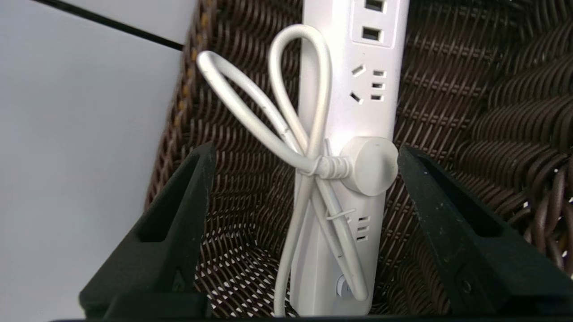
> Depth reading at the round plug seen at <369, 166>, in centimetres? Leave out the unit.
15.6
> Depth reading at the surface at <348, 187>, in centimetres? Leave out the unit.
16.1
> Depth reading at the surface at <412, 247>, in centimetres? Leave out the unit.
20.0
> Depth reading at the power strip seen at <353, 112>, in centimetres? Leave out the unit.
15.5
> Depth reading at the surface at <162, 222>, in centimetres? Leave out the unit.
8.1
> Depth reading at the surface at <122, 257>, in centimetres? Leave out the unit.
6.8
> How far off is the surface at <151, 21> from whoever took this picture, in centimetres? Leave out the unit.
15.2
